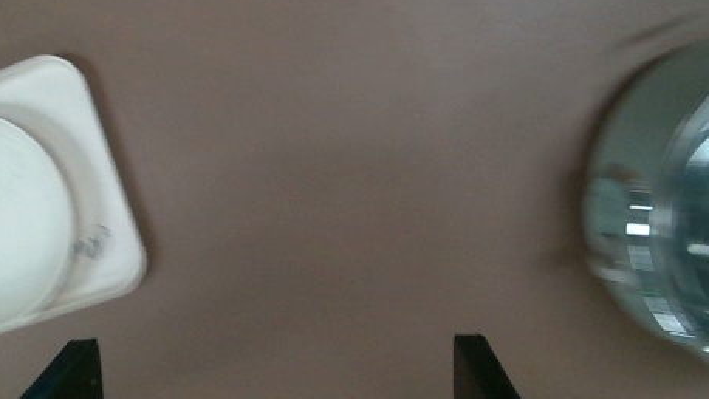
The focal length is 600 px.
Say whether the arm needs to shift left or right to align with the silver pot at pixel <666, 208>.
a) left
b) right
b

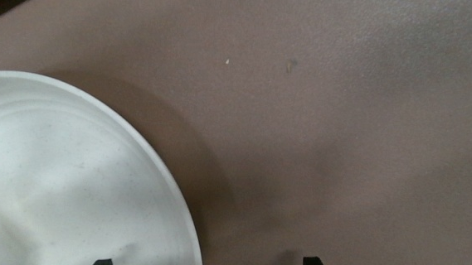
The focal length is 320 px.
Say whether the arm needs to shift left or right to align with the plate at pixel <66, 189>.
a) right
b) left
b

